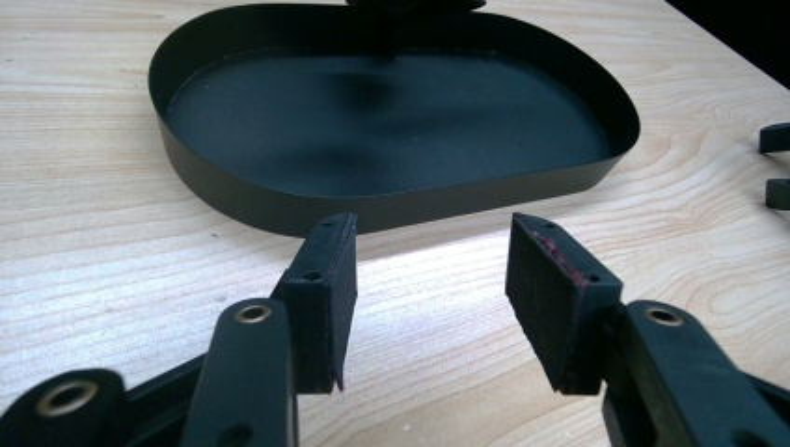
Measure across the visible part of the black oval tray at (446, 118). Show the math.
Real size ≈ 29.3 cm
Edge pixels: (161, 120), (638, 120)
Size in the image = 638 - 161 = 477 px
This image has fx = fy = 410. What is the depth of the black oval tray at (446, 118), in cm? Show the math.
Distance = focal length × real size / size in the image = 410 × 29.3 / 477 = 25.2 cm
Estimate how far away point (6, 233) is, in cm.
15.3
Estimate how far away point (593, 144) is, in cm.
28.8
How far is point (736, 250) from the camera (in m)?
0.26
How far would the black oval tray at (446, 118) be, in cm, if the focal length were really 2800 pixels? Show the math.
Distance = focal length × real size / size in the image = 2800 × 29.3 / 477 = 172.0 cm
